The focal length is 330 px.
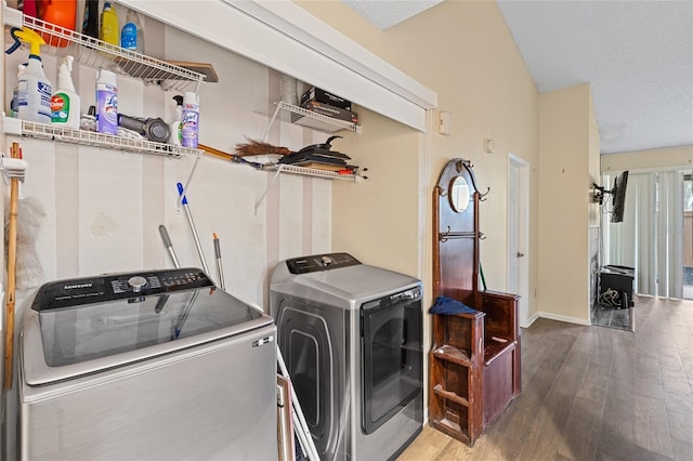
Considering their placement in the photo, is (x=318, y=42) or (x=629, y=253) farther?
(x=629, y=253)

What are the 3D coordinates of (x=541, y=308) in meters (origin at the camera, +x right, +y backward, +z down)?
(2.84, -4.84, 1.14)

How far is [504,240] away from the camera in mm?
3605

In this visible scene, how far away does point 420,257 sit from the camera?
7.21ft

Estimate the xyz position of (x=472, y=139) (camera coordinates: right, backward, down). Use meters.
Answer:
(1.10, -2.91, -0.80)

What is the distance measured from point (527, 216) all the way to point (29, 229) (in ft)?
15.8

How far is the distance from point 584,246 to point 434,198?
3382mm

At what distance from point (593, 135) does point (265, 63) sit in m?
5.48

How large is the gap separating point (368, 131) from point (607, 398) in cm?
274

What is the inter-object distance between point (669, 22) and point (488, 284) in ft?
9.82

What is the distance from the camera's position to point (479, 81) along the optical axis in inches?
120

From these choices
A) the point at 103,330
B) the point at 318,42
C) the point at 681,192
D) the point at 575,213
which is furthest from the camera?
the point at 681,192

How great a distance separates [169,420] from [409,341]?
1445 mm

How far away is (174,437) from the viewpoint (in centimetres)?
87

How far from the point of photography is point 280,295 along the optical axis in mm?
1925

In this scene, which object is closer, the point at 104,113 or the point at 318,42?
the point at 104,113

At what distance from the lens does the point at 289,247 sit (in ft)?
7.33

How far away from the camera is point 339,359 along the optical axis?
65.9 inches

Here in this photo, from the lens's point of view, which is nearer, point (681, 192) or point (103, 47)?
point (103, 47)

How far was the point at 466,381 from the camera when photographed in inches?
84.4

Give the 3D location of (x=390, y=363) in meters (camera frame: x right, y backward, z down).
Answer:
(0.25, -1.88, 0.75)

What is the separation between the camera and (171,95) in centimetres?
163

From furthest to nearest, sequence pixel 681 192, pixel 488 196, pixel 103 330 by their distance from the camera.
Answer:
pixel 681 192, pixel 488 196, pixel 103 330
